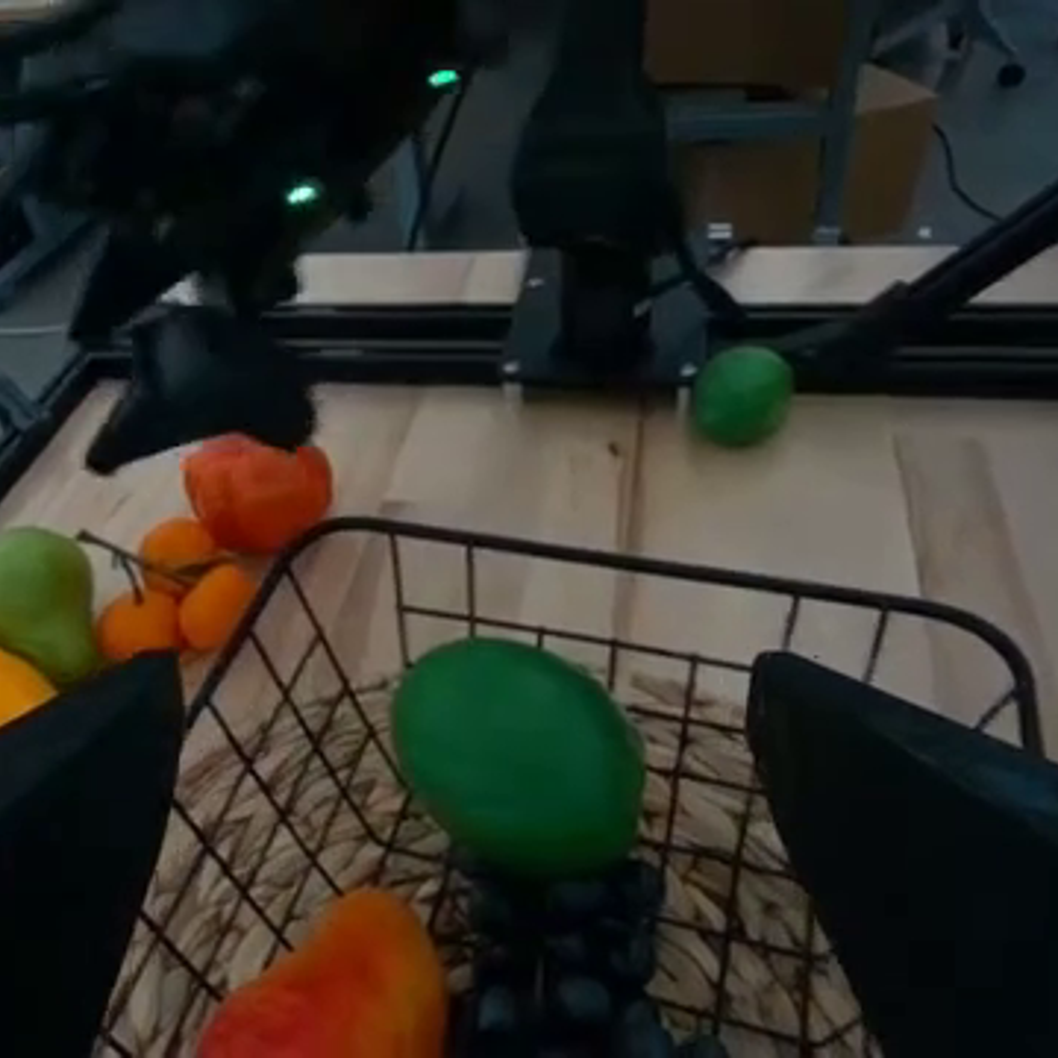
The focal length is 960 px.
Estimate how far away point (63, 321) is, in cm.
266.7
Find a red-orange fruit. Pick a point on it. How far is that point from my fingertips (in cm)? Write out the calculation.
Where the fingertips would meet: pixel (485, 704), depth: about 11.0 cm
Red-orange fruit: pixel (257, 492), depth: about 49.3 cm
Ahead = object depth - fingertip depth = 49.3 - 11.0 = 38.3 cm
Right of the fingertips: about -8.2 cm
Down from the fingertips: about -4.2 cm
Distance = sqrt(ahead^2 + right^2 + down^2) = sqrt(38.3^2 + (-8.2)^2 + (-4.2)^2) = 39.4 cm
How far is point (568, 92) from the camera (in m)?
0.495
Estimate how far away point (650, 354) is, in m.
0.580
